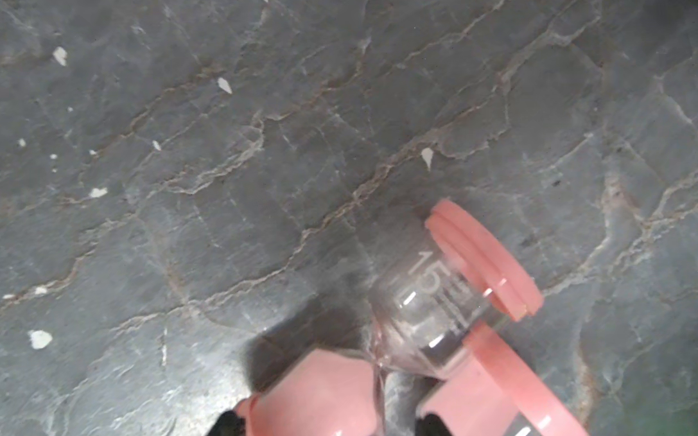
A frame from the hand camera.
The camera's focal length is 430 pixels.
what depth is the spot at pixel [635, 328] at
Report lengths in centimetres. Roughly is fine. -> 18 cm
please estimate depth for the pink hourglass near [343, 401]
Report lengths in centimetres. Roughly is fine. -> 14 cm
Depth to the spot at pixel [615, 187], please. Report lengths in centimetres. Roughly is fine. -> 17 cm
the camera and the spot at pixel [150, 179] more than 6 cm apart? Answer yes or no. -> Yes
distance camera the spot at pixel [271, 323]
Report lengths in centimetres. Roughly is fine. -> 17 cm
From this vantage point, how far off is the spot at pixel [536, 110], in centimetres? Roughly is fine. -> 16 cm
